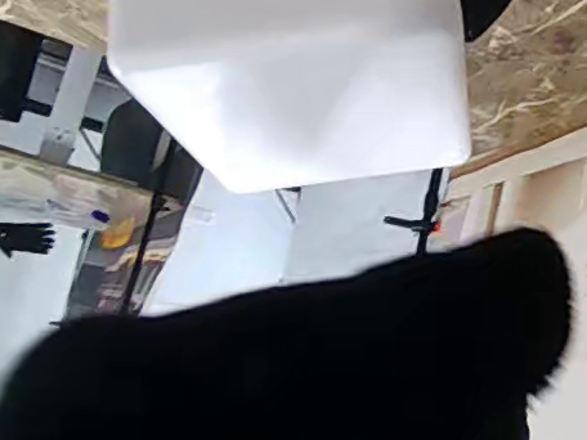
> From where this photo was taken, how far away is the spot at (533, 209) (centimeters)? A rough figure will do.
87 centimeters
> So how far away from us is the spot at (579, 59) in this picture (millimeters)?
592 millimeters
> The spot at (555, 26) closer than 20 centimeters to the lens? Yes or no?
no
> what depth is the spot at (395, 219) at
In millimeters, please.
1181 millimeters
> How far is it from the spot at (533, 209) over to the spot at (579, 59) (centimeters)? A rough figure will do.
31 centimeters
